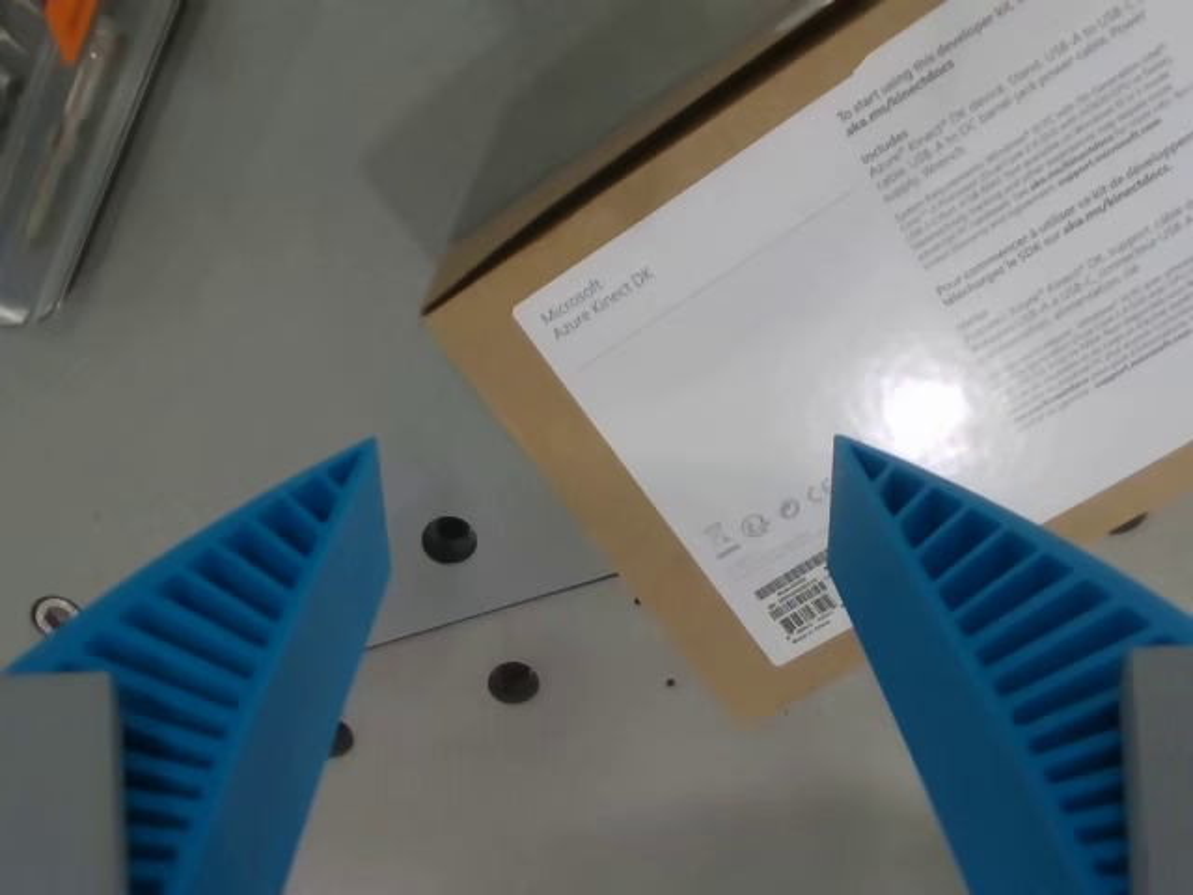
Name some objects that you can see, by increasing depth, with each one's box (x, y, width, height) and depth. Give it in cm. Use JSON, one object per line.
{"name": "brown cardboard box", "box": [429, 0, 764, 718], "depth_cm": 27.6}
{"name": "clear plastic tray", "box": [0, 0, 179, 326], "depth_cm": 29.3}

